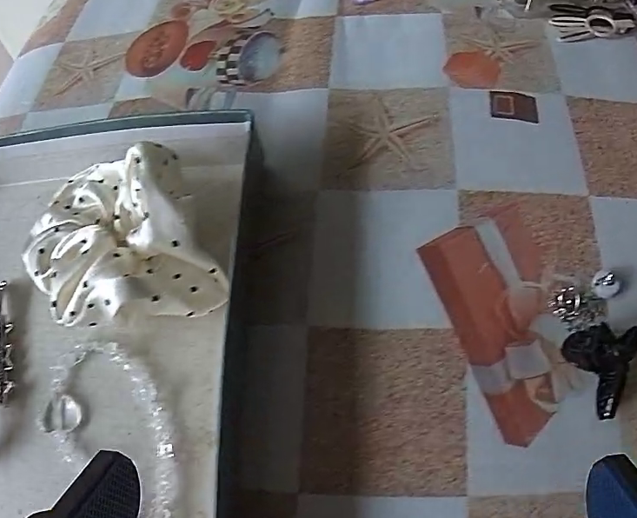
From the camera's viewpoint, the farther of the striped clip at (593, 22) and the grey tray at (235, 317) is the striped clip.
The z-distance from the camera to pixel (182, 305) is 7.9 inches.
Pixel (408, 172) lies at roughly 9.7 inches from the camera.
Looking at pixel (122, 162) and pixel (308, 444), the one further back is pixel (122, 162).
